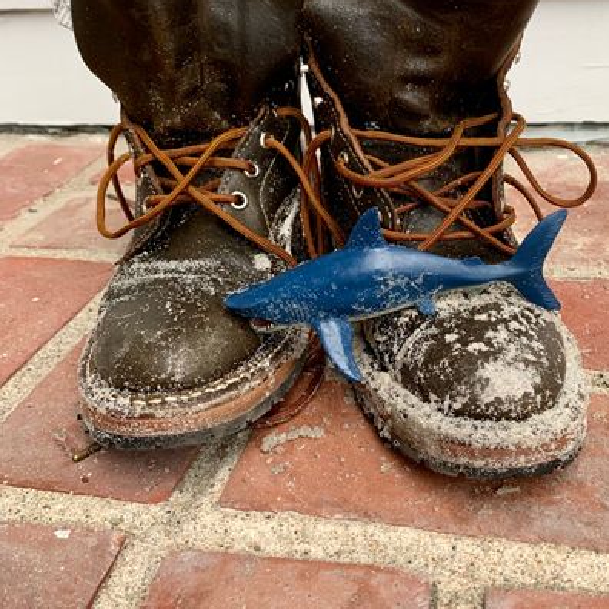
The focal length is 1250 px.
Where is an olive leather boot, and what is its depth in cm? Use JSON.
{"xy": [442, 199], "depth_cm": 63.7}
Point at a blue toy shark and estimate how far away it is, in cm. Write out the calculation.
Pixel: (383, 285)
Endpoints: (232, 309), (546, 254)
Size in pixels = √((546 - 232)² + (309 - 254)²) = 319 px
Physical size ≈ 15.2 cm
Distance from the camera = focal length × physical size / size in pixels = 1250 × 15.2 / 319 = 59.6 cm
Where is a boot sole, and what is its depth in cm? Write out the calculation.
Pixel: (469, 434)
Endpoints: (365, 412), (583, 437)
Size in pixels = √((583 - 365)² + (437 - 412)²) = 219 px
Physical size ≈ 10.0 cm
Distance from the camera = focal length × physical size / size in pixels = 1250 × 10.0 / 219 = 57.1 cm
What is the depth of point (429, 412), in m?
0.576
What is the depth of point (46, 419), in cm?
64.4
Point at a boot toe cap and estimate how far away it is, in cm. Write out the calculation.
Pixel: (475, 354)
Endpoints: (369, 340), (566, 363)
Size in pixels = √((566 - 369)² + (363 - 340)²) = 198 px
Physical size ≈ 9.2 cm
Distance from the camera = focal length × physical size / size in pixels = 1250 × 9.2 / 198 = 58.1 cm
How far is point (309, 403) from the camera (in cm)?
64.7
